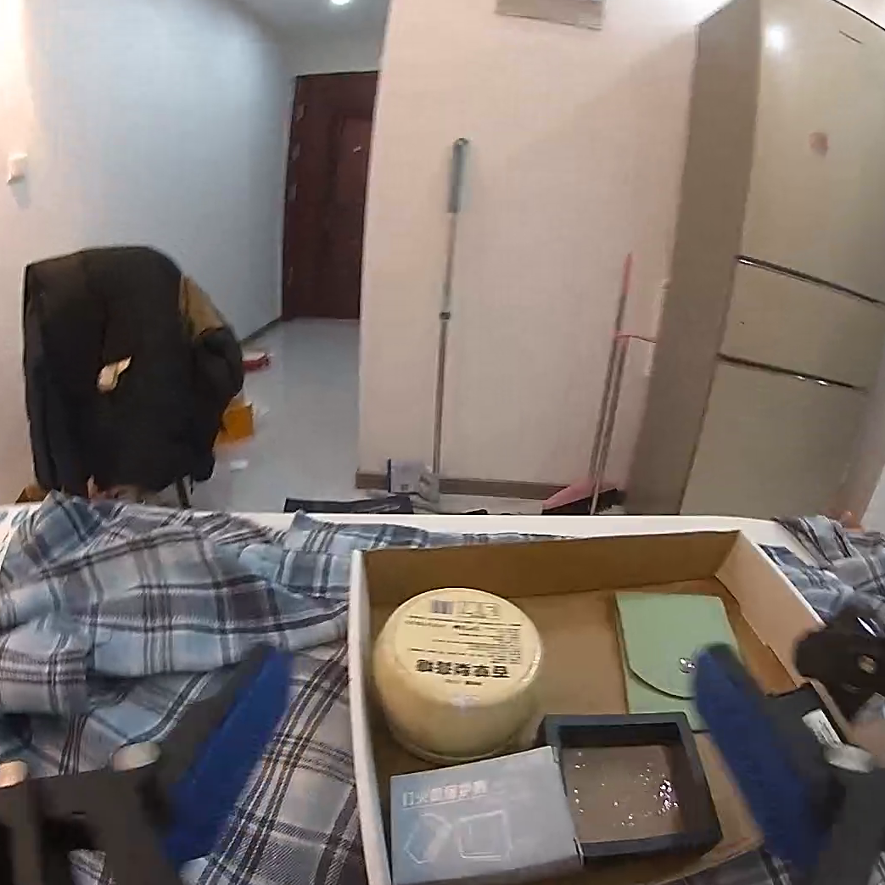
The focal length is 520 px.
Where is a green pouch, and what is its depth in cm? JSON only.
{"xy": [663, 641], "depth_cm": 27.2}
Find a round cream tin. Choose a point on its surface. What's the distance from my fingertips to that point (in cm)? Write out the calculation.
Where the fingertips would meet: at (491, 636), depth ≈ 13.1 cm
Round cream tin: at (460, 667), depth ≈ 19.5 cm
Ahead = object depth - fingertip depth = 19.5 - 13.1 = 6.4 cm
Right of the fingertips ≈ -1.2 cm
Down from the fingertips ≈ 3.0 cm
Total distance = √(ahead² + right² + down²) = √(6.4² + (-1.2)² + 3.0²) = 7.2 cm
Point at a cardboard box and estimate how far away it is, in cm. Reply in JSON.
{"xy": [545, 551], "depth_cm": 28.7}
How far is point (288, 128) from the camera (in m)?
3.184
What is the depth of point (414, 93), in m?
1.186
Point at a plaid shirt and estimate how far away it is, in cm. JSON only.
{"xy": [112, 607], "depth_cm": 22.0}
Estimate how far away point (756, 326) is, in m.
1.093
